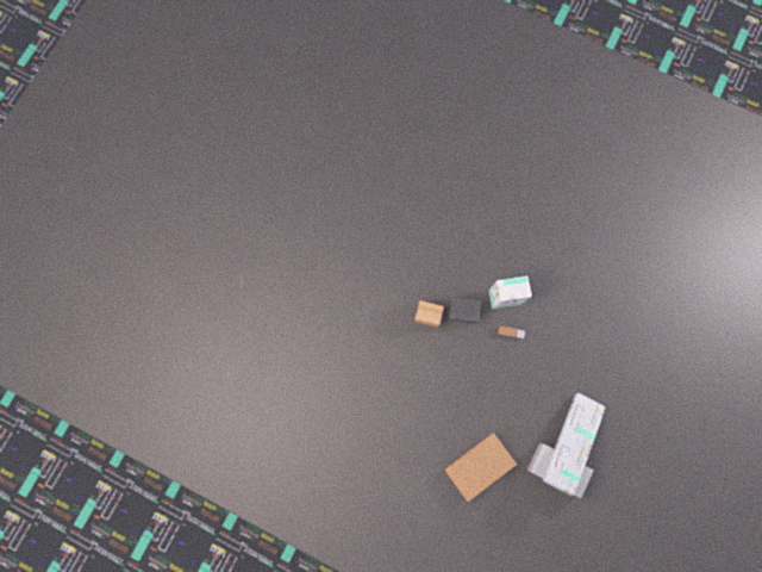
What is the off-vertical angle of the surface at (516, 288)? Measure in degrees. 90
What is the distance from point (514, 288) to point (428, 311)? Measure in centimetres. 15
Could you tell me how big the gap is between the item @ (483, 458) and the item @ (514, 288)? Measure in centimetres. 21
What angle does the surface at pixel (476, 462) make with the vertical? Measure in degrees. 90
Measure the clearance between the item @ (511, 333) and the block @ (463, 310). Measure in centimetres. 4
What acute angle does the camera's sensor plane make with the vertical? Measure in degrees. 78
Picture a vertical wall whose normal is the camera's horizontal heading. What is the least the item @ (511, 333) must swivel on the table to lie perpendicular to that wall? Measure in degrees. 80
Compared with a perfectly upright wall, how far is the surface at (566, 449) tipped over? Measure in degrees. 75
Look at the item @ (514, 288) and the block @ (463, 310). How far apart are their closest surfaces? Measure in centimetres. 2
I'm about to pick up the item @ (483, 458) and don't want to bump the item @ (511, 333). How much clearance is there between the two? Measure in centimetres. 17
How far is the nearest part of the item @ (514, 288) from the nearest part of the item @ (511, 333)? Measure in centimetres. 3
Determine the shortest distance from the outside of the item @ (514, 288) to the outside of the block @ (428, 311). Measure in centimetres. 9
